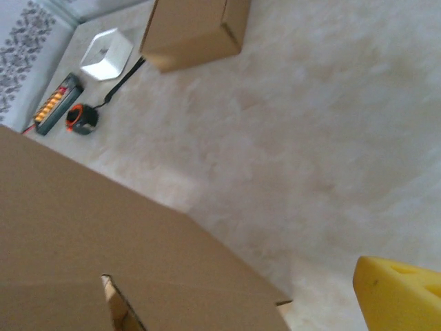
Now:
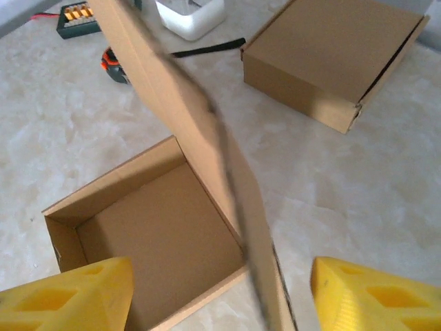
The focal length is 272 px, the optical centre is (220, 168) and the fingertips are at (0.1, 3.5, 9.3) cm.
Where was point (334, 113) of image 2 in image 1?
[219, 44]
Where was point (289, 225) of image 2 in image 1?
[231, 136]
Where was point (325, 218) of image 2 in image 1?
[252, 113]
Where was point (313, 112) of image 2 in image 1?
[210, 55]
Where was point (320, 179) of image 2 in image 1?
[237, 93]
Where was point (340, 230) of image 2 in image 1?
[266, 113]
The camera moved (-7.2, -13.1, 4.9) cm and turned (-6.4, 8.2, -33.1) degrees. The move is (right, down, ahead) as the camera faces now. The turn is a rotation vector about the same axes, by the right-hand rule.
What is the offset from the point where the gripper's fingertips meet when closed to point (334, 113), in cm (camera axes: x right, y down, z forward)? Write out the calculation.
Same point in image 1: (219, 44)
Lens distortion: small
With the camera's turn undone = (219, 44) rotated by (6.4, -8.2, 33.1) degrees = (261, 18)
Disparity in y = 18 - 113 = -95 px
Pixels from centre = 18 - 168 = -150 px
Depth = (focal length * move down - pixels from centre * move ahead) / disparity = (272 * (-13.1) - (-150) * 4.9) / (-95) = (-3563.2 - (-735)) / (-95) = -2828.2 / (-95) = 29.8 cm
Right of the camera = (x - centre x) * depth / focal length = (334 - 220) * 29.8 / 272 = 12.5 cm
Down from the camera = (y - centre y) * depth / focal length = (113 - 168) * 29.8 / 272 = -6.0 cm
Offset = (right, down, depth) - fingertips = (12.5, -6.0, 29.8) - (0.1, 3.5, 9.3) = (12.4, -9.5, 20.5) cm
Between the fingers? no
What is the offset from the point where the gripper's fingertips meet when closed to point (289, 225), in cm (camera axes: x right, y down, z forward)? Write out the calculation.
Same point in image 1: (231, 136)
Lens distortion: small
With the camera's turn undone = (231, 136) rotated by (6.4, -8.2, 33.1) degrees = (219, 107)
Disparity in y = 107 - 225 = -118 px
Pixels from centre = 107 - 168 = -61 px
Depth = (focal length * move down - pixels from centre * move ahead) / disparity = (272 * (-13.1) - (-61) * 4.9) / (-118) = (-3563.2 - (-298.9)) / (-118) = -3264.3 / (-118) = 27.7 cm
Right of the camera = (x - centre x) * depth / focal length = (289 - 220) * 27.7 / 272 = 7.0 cm
Down from the camera = (y - centre y) * depth / focal length = (225 - 168) * 27.7 / 272 = 5.8 cm
Offset = (right, down, depth) - fingertips = (7.0, 5.8, 27.7) - (0.1, 3.5, 9.3) = (6.9, 2.3, 18.4) cm
Between the fingers? no
